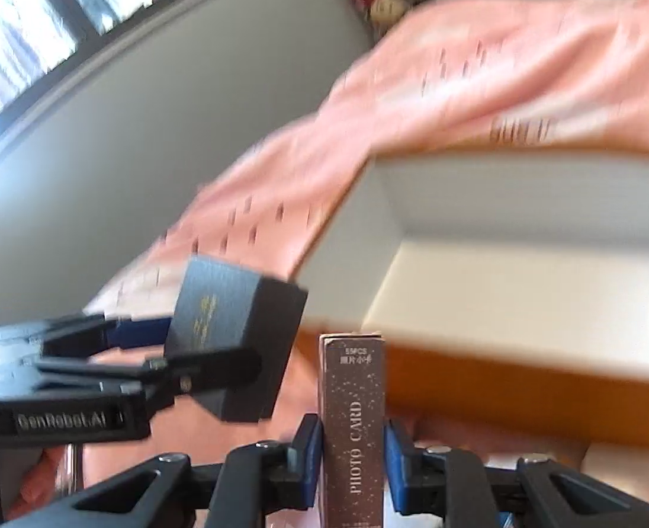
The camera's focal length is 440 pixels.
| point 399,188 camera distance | 45.6 centimeters |
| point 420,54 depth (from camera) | 83.0 centimeters |
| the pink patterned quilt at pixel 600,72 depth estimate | 44.2 centimeters |
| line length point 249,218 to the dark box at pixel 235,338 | 42.0 centimeters |
